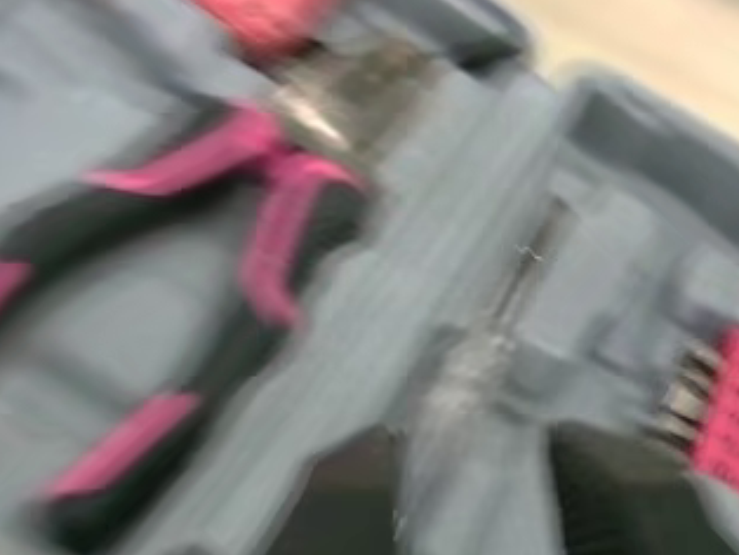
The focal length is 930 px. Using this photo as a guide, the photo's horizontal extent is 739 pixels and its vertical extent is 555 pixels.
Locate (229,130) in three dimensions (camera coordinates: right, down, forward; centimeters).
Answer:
(-2.9, -3.0, 20.0)

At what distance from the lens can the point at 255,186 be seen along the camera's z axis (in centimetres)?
20.5

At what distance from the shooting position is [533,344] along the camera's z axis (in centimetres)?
19.5

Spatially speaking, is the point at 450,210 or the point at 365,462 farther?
the point at 450,210

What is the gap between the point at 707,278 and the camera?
0.218 meters

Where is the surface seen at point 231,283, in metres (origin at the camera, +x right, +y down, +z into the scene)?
(-0.028, 0.002, 0.189)

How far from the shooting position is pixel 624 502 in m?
0.074

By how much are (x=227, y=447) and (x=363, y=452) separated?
0.074 metres

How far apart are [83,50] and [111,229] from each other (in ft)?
0.206

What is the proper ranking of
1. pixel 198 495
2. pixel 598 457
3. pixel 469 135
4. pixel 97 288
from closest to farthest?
pixel 598 457
pixel 198 495
pixel 97 288
pixel 469 135

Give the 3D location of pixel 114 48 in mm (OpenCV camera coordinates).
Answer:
(-60, -53, 226)

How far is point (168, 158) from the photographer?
19.1 cm

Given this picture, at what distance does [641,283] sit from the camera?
0.225 m

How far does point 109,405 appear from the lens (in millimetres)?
166

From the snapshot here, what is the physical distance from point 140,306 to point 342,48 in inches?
3.55

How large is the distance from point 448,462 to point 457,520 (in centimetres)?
1.2

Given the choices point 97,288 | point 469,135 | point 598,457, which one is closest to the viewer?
point 598,457

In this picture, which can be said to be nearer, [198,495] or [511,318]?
[198,495]

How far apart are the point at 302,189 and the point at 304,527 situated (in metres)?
0.130

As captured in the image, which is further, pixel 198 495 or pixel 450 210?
pixel 450 210

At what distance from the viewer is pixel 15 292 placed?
0.168 metres

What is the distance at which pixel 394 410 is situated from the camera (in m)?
0.173

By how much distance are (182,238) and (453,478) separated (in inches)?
2.93
